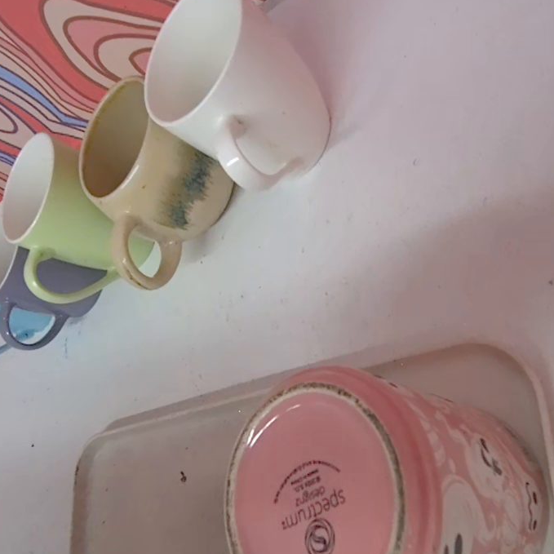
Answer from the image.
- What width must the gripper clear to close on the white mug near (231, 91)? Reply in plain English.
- It's about 3.0 in across.
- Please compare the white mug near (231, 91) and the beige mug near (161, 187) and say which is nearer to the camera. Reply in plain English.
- The white mug is closest.
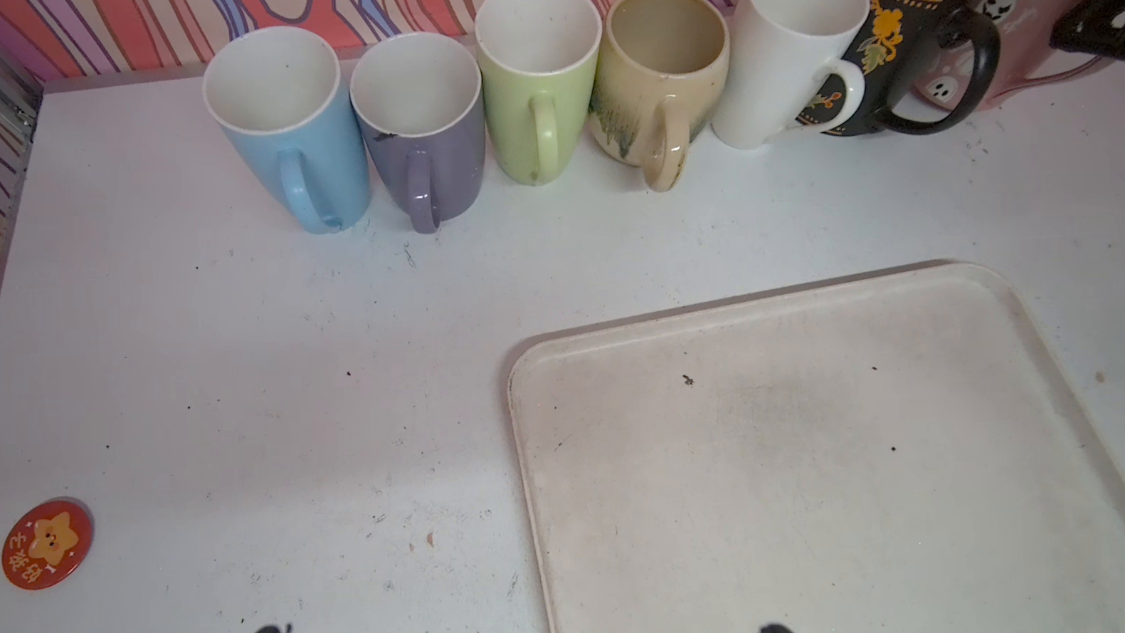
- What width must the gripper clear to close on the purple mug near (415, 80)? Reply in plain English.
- It's about 3.1 in across.
